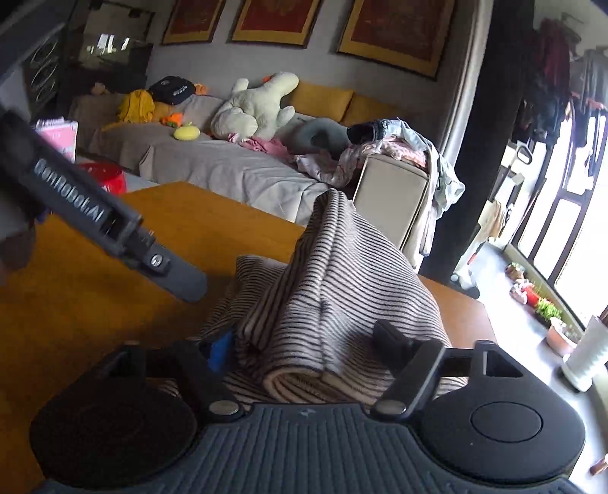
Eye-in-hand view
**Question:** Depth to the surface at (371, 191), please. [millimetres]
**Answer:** I'd estimate 983 millimetres.

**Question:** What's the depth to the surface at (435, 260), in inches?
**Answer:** 58.3 inches or so.

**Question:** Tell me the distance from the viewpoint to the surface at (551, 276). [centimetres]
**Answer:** 217.4 centimetres, roughly.

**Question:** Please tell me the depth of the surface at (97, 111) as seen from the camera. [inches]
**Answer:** Roughly 60.2 inches from the viewpoint.

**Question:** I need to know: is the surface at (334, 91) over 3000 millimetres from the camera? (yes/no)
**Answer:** No.

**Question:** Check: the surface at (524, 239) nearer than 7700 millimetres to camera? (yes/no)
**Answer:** Yes.

